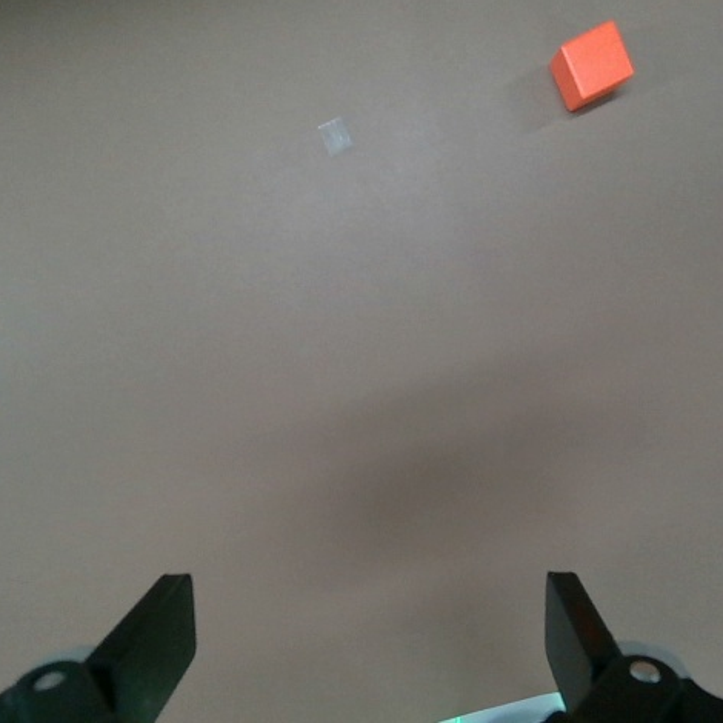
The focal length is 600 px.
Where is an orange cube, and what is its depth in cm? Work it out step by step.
Pixel: (591, 65)
Endpoints: (577, 37), (605, 94)
Size in the image = √((605 − 577)² + (94 − 37)²) = 64 px
Physical size ≈ 5.3 cm
Depth = focal length × physical size ÷ size in the image = 600 × 5.3 ÷ 64 = 49.7 cm
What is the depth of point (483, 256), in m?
0.580
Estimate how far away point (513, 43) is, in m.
0.544
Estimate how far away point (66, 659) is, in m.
0.662
